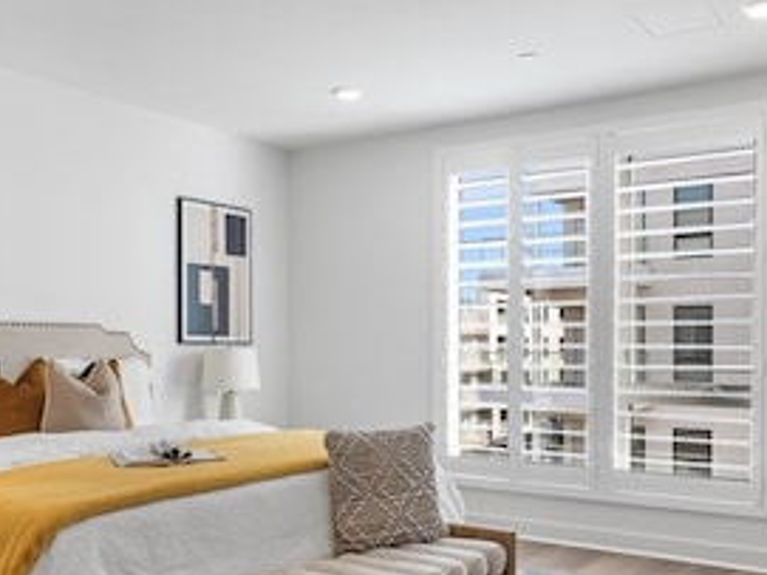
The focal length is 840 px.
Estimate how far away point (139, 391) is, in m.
4.391
